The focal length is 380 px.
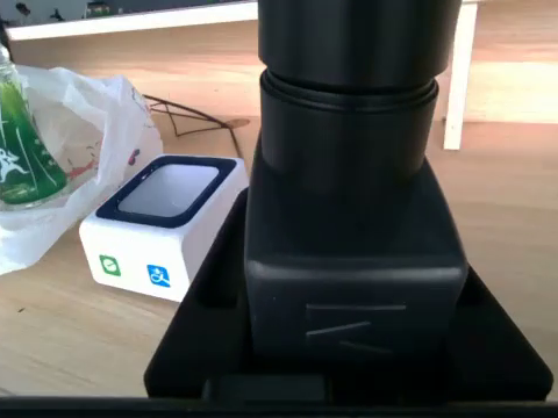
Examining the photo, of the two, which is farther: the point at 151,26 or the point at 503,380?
the point at 151,26

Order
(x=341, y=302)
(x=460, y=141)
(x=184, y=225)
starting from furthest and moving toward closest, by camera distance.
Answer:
(x=460, y=141) > (x=184, y=225) > (x=341, y=302)

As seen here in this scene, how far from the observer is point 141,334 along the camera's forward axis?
27.8cm

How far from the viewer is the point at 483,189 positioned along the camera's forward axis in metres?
0.372

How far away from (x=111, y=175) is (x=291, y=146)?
34.9cm

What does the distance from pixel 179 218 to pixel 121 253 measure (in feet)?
0.174

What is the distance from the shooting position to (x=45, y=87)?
1.667ft

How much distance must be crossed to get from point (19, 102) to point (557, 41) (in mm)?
619

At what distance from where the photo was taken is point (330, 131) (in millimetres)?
67

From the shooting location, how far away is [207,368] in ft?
0.225

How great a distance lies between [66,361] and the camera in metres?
0.270

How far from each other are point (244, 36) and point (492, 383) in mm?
635

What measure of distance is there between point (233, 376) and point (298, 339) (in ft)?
0.045

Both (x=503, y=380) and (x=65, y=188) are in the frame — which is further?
(x=65, y=188)

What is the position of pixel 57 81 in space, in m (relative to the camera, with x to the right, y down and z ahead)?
(-0.286, -0.165, 0.509)

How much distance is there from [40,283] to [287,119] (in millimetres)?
360

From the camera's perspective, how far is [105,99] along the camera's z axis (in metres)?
0.509

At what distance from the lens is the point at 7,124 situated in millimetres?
421

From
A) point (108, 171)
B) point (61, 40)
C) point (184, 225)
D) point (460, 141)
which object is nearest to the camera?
point (184, 225)

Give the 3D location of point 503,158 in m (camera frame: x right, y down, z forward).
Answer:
(0.255, -0.057, 0.421)

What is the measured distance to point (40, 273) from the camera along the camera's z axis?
1.189 feet

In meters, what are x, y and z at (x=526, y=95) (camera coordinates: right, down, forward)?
(0.322, -0.148, 0.481)

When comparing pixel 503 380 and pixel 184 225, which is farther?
pixel 184 225
